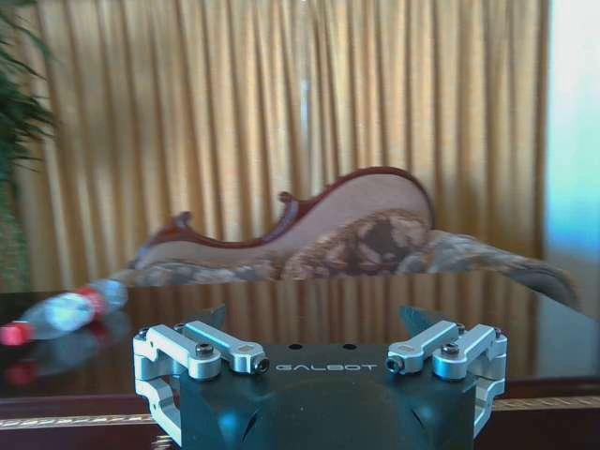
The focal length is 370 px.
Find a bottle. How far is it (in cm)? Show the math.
Position in the image: (63, 313)
Edge pixels: (55, 296), (70, 331)
Size in the image = sqrt((70 - 55)**2 + (331 - 296)**2) = 38 px
True size ~ 6.4 cm
Distance from the camera = focal length * true size / size in the image = 370 * 6.4 / 38 = 62.3 cm
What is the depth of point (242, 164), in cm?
251.7
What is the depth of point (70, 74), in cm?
243.9
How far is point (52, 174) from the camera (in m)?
2.522
